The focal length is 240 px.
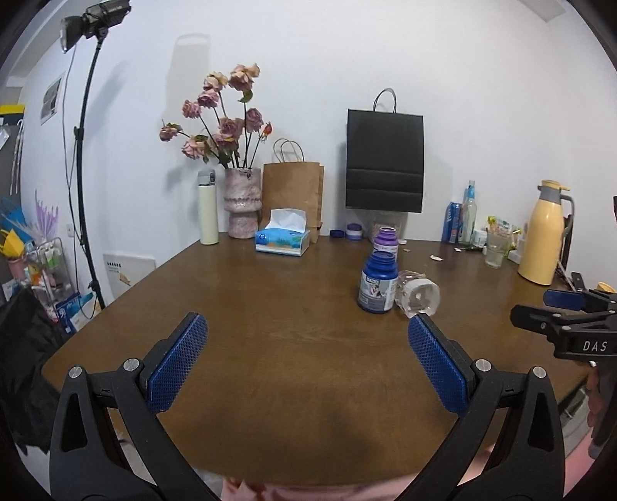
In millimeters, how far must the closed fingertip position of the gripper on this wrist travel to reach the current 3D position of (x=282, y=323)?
240

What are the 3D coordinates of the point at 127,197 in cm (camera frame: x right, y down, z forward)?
(-83.2, -22.2, 85.8)

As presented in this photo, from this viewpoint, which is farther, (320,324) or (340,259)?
(340,259)

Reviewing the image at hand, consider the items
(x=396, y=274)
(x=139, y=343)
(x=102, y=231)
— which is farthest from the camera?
(x=102, y=231)

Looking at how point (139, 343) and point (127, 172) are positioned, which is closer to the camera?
point (139, 343)

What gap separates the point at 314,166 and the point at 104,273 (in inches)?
49.73

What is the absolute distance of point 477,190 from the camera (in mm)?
784

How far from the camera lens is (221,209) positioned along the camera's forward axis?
84.3cm

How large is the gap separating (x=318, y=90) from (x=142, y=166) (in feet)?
2.601

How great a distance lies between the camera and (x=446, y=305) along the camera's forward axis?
0.398 m

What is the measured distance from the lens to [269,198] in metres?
0.792

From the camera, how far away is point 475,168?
2.481 ft

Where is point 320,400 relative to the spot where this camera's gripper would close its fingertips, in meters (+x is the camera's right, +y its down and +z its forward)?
(0.015, 0.131, 0.084)

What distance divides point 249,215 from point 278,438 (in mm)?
686

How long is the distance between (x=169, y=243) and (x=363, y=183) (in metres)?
0.822

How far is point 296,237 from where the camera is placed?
627mm

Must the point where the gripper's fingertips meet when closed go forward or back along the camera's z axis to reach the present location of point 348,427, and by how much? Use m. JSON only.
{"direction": "forward", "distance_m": 0.049}

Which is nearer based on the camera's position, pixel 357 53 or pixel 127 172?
pixel 357 53

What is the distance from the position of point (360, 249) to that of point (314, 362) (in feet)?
1.616

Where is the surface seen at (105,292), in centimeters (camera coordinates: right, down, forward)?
(-119.3, 27.9, 101.2)

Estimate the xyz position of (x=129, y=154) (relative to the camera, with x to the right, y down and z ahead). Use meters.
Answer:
(-0.808, -0.414, 0.799)

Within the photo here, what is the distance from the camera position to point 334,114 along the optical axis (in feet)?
2.428

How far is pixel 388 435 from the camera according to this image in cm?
16.4

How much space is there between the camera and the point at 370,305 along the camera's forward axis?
0.380 meters

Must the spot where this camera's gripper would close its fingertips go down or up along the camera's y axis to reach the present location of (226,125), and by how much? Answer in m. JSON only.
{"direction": "up", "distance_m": 0.370}

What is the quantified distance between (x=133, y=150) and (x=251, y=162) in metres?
0.596

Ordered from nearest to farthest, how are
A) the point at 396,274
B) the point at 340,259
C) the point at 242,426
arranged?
the point at 242,426 → the point at 396,274 → the point at 340,259
